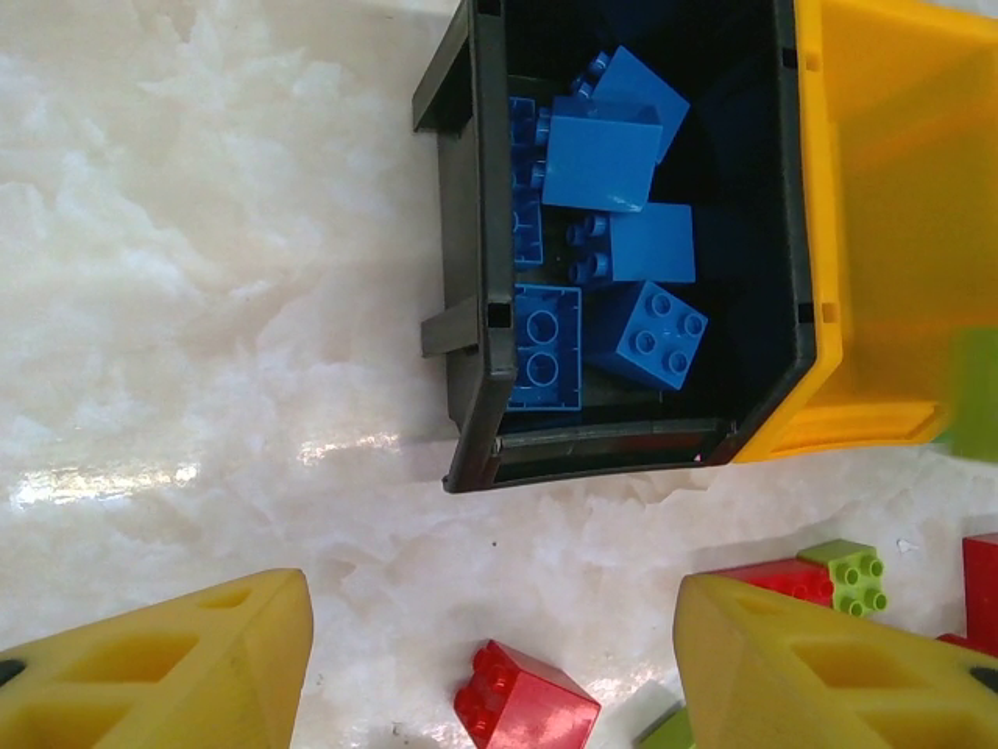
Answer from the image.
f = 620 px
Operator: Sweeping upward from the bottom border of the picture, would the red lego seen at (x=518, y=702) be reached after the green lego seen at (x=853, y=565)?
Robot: No
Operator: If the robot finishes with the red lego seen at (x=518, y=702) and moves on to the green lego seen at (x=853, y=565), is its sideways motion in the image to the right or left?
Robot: Right
